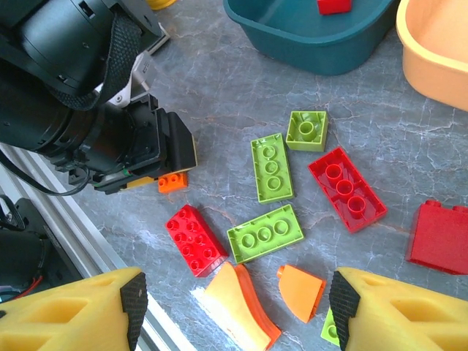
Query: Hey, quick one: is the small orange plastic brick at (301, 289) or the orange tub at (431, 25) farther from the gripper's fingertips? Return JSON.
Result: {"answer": "orange tub"}
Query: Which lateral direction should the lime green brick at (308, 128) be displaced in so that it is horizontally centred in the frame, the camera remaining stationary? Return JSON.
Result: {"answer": "left"}
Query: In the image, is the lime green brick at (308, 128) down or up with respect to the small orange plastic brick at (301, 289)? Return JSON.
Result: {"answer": "up"}
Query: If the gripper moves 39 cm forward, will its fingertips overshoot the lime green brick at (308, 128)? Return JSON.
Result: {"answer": true}
